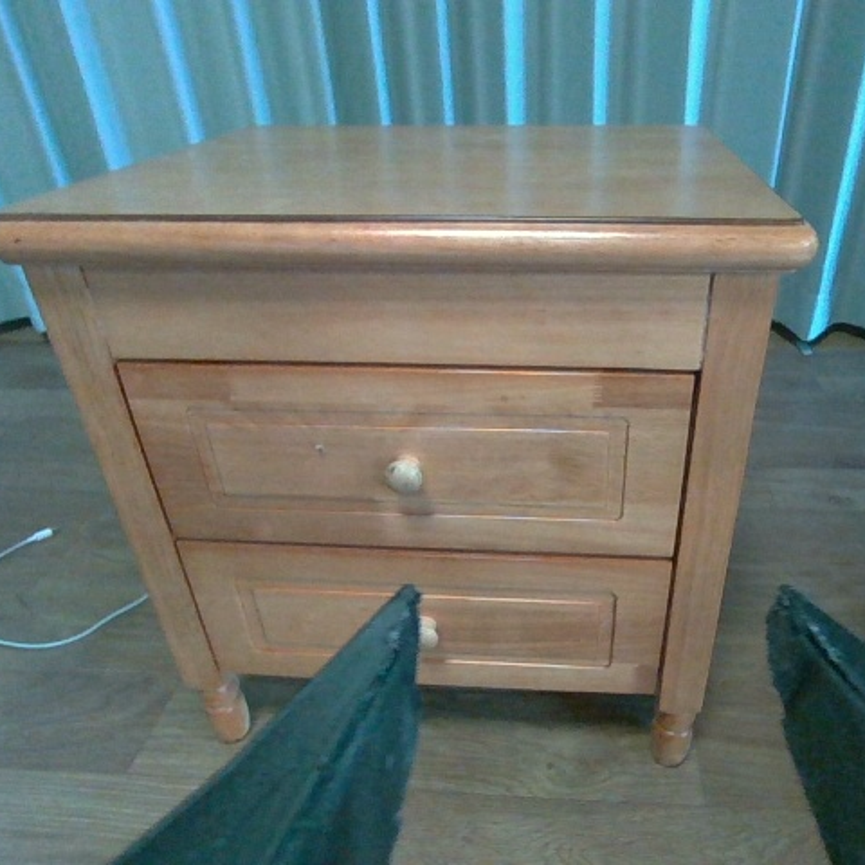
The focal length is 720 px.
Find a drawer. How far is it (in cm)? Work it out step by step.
Location: (552, 622)
Edges: (200, 608), (662, 627)
Size in pixels = sqrt((662 - 200)^2 + (627 - 608)^2) = 462 px
Actual size ≈ 36.8 cm
Distance = focal length * actual size / size in pixels = 720 * 36.8 / 462 = 57.4 cm
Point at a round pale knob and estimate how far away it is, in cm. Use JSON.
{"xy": [404, 473], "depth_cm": 46.6}
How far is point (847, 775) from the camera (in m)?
0.08
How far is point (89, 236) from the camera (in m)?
0.40
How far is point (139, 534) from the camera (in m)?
0.54
